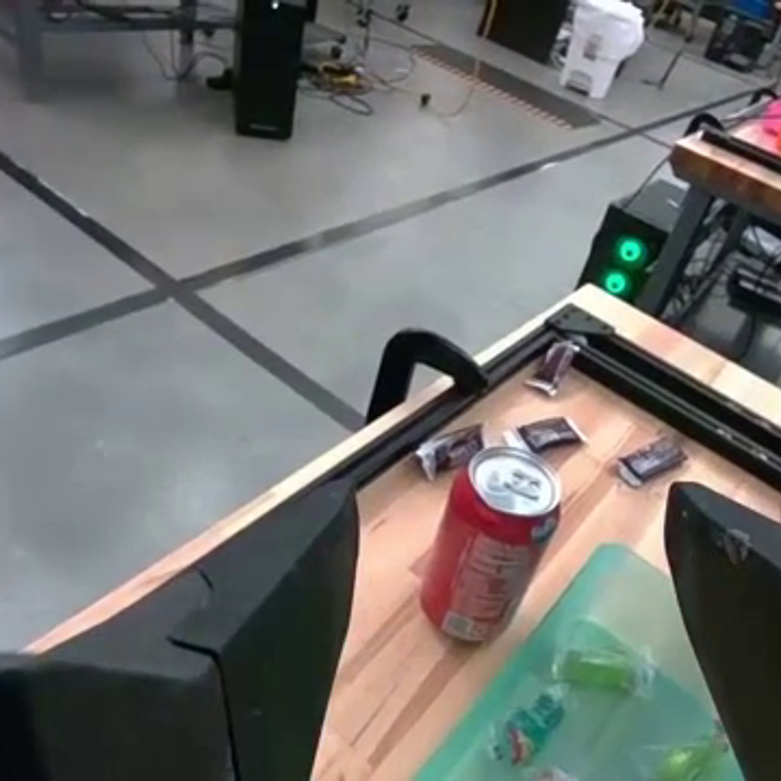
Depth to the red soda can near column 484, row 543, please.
Around 0.393 m.

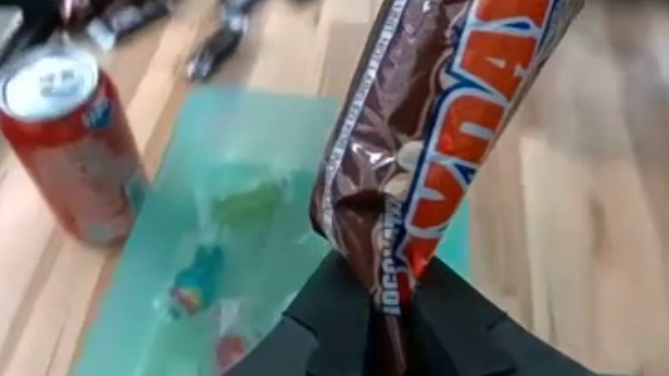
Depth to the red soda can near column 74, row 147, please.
Around 0.321 m.

